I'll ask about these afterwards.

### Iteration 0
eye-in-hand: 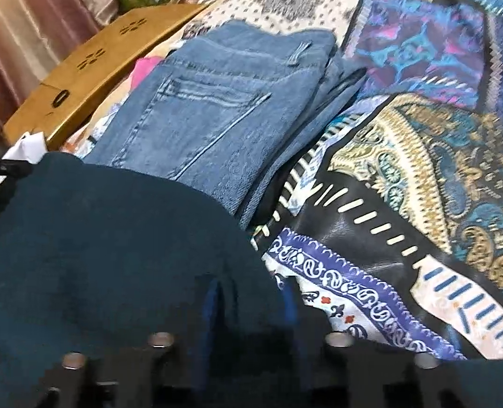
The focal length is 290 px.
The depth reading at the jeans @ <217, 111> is 23 cm.
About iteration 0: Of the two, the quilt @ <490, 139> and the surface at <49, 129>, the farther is the surface at <49, 129>.

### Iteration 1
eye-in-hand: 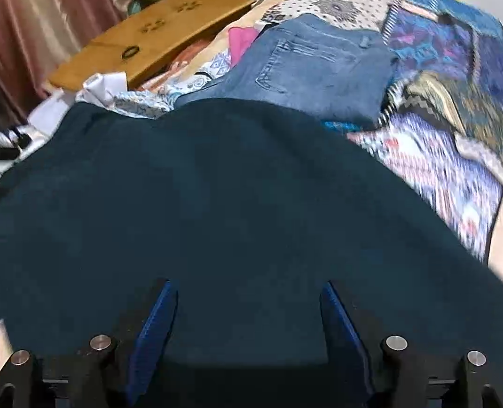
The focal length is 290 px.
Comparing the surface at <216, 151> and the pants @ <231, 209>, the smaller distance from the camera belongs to the pants @ <231, 209>.
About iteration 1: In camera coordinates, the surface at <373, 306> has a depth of 13 cm.
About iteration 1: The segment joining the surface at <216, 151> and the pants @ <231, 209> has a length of 5 cm.
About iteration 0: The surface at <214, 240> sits 13 cm from the camera.
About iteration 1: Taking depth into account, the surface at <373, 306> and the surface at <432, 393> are 7 cm apart.
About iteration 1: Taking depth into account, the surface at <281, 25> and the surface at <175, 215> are 39 cm apart.
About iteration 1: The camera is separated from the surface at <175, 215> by 16 cm.
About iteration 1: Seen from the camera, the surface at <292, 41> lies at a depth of 38 cm.
